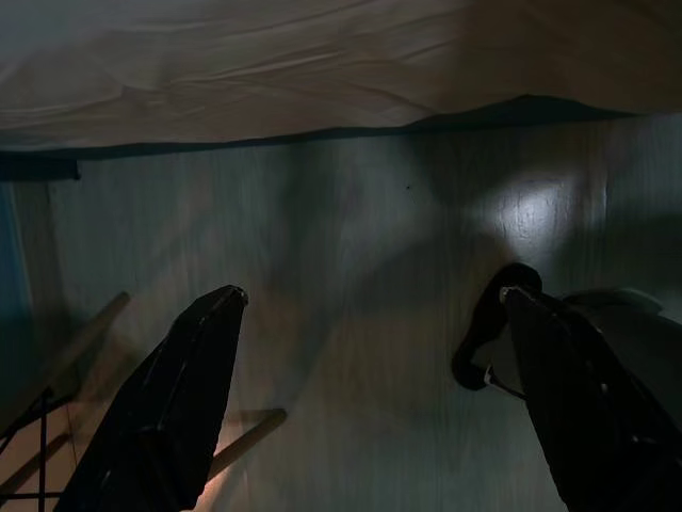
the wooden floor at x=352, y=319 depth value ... 665 mm
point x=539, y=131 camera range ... 566 mm
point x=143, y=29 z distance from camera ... 265 mm
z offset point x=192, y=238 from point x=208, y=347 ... 618 mm
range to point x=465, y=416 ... 648 mm
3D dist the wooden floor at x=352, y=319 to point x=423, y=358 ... 122 mm
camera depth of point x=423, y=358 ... 650 mm
